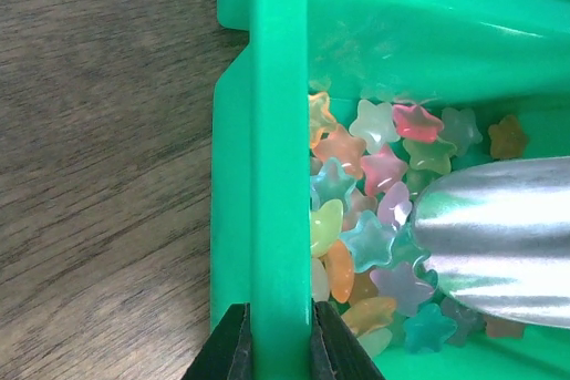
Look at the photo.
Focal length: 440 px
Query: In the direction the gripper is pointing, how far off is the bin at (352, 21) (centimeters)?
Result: Looks like 3 cm.
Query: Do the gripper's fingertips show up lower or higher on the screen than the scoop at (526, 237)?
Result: The gripper's fingertips are lower in the photo.
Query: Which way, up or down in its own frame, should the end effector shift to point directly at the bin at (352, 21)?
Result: Move the gripper up.
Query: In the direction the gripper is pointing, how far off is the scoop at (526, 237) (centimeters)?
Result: Looks like 5 cm.
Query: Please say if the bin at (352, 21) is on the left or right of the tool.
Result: Right, I think.
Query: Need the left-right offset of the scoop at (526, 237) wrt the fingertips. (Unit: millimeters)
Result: I'd say 84 mm right.
